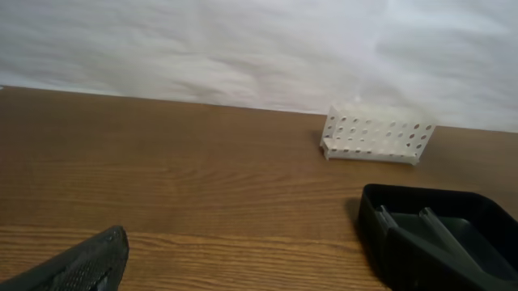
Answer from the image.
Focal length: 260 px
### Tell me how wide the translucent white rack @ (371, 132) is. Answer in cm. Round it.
10

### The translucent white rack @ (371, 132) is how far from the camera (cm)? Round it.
46

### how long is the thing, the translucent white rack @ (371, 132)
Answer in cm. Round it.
19

